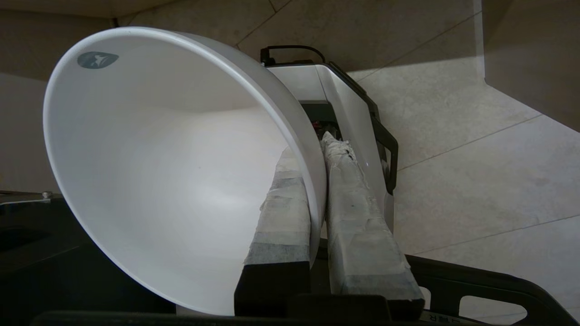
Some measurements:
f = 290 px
[request] The spot at (486, 309) is how far from the camera?
[reply] 111.7 cm.
[request] What depth would a depth sensor at the camera report for the spot at (429, 166)?
[reply] 95.7 cm.
[request] Measure the straight-line distance from the spot at (549, 220) to the spot at (65, 28).
[reply] 174.1 cm.
[request] Estimate how far the spot at (429, 166) lies from the spot at (37, 38) in the physical scene.
[reply] 134.3 cm.
[request] i need the depth for the spot at (549, 220)
[reply] 91.4 cm.
